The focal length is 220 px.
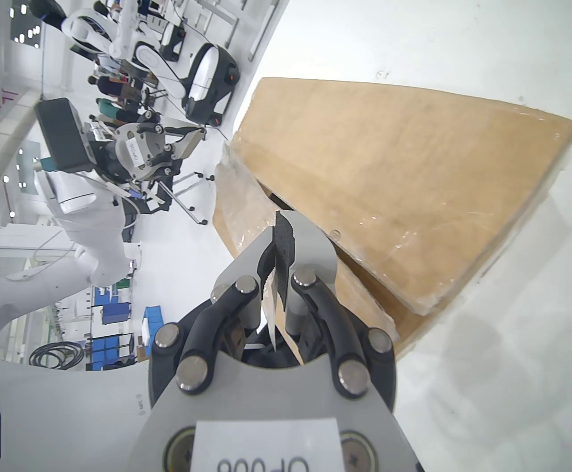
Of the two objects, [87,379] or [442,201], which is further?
[87,379]

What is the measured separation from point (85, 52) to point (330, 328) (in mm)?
2354

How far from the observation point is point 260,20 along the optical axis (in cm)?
172.8

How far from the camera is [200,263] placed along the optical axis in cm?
229.5

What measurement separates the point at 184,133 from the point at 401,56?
33.2 cm

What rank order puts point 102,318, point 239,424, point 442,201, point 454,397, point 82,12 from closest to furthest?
point 239,424
point 442,201
point 454,397
point 82,12
point 102,318

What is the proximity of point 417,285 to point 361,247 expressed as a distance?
42 millimetres

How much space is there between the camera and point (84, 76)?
15.219 ft

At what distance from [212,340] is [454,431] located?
33.9cm

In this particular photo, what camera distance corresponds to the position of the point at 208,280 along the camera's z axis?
2.113m

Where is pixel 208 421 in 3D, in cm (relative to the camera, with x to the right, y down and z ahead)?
(-1.6, 4.7, 5.1)

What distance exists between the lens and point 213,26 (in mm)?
2497

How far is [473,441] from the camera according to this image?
0.669ft

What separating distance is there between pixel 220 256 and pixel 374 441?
6.625ft

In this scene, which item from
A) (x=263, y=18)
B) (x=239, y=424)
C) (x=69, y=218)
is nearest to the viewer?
(x=239, y=424)

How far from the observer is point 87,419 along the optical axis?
0.333m

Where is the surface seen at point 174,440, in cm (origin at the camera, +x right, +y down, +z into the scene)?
(-2.4, 5.1, 4.9)

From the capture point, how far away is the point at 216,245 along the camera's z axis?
6.749 feet

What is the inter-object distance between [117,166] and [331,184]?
0.950 ft

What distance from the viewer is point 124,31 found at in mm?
1313

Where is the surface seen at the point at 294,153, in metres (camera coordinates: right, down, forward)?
(0.018, -0.077, 0.217)

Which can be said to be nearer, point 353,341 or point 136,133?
point 353,341

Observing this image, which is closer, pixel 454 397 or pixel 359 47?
pixel 454 397
